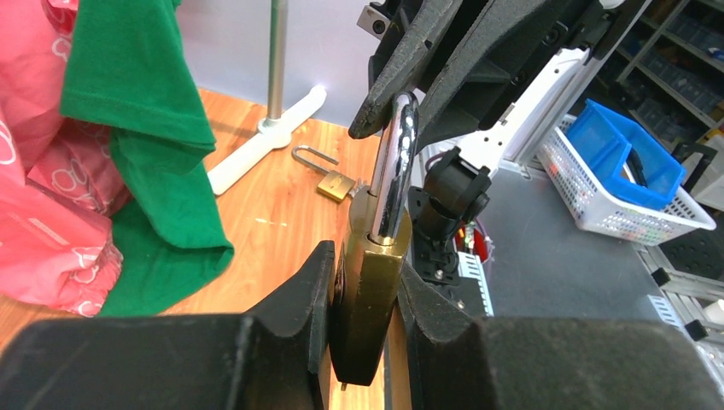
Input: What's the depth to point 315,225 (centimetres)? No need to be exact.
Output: 54
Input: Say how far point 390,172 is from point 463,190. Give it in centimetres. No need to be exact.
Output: 41
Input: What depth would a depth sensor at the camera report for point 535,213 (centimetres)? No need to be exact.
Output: 73
